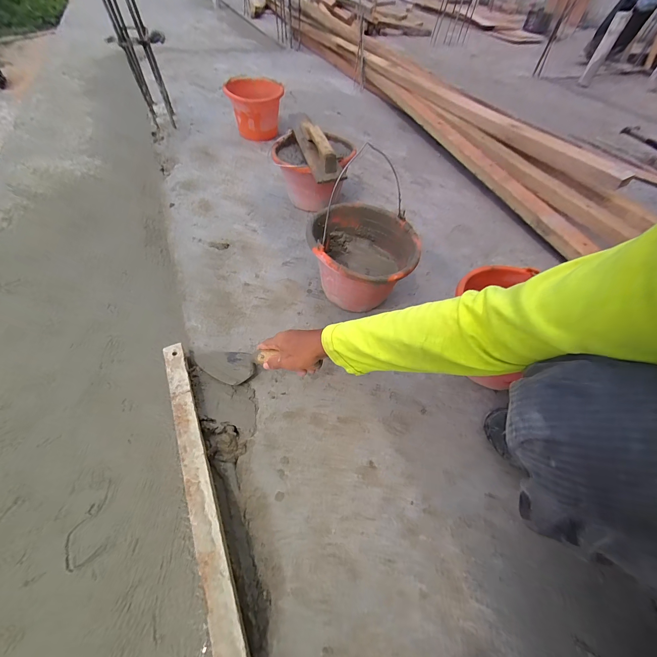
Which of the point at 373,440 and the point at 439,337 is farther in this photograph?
the point at 373,440

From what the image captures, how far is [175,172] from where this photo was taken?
3.424ft

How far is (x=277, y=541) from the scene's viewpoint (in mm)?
435

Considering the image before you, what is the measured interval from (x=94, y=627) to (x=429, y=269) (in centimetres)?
90.7

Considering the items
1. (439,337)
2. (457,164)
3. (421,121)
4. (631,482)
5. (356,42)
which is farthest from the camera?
(356,42)

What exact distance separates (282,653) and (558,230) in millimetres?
1085

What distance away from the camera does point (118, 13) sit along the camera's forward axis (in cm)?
112.2

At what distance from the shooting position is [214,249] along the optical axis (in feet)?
2.653

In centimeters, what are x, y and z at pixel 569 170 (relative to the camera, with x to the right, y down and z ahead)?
(76.9, -50.4, 94.0)

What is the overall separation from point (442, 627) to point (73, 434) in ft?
2.149

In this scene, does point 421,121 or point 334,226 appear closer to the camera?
point 334,226

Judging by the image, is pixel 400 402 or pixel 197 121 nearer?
pixel 400 402

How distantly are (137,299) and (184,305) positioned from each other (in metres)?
0.135

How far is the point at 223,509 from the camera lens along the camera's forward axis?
474mm

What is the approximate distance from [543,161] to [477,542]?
1.144 metres

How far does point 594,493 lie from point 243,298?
662 millimetres

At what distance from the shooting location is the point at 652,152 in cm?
132.5

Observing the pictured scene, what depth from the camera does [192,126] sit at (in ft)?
4.364

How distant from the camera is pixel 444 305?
341mm

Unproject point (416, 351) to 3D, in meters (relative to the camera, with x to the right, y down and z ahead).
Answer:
(0.104, 0.027, 0.351)

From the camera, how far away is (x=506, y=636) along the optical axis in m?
0.395

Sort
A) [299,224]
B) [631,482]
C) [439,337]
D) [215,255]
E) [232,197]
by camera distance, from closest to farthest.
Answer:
[631,482]
[439,337]
[215,255]
[299,224]
[232,197]

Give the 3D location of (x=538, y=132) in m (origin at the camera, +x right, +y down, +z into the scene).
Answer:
(0.723, -0.676, 1.019)
